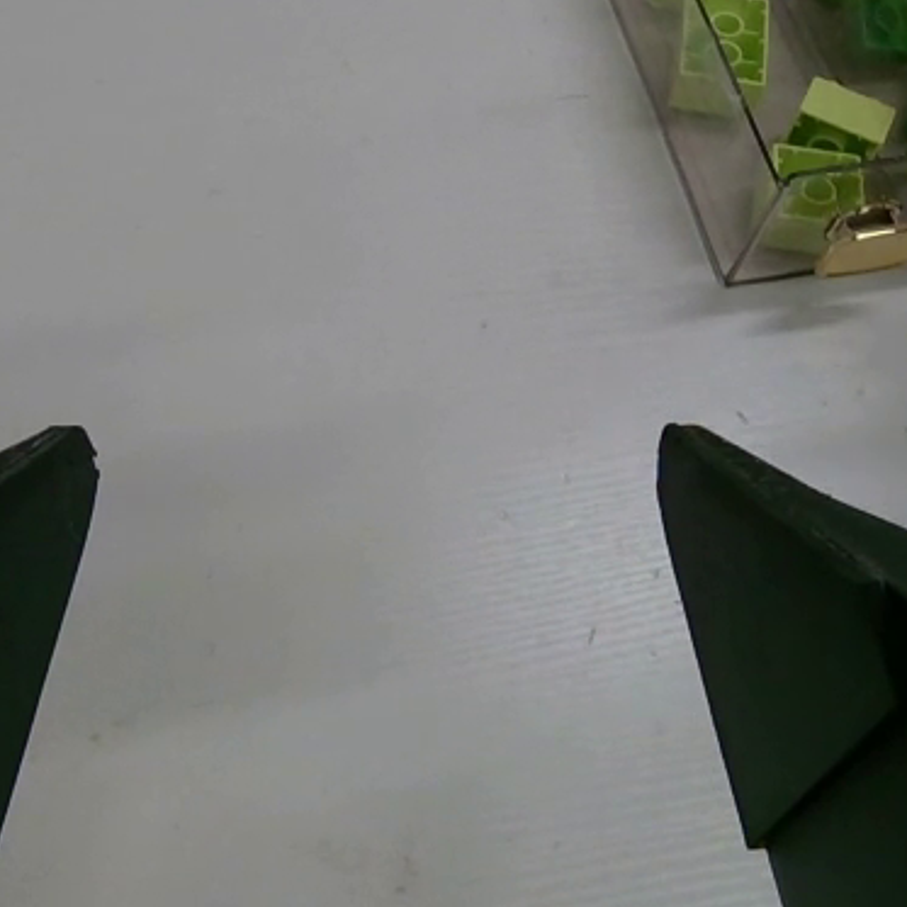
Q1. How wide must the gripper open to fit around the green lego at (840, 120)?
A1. 0.022 metres

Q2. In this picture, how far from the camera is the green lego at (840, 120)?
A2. 0.342 metres

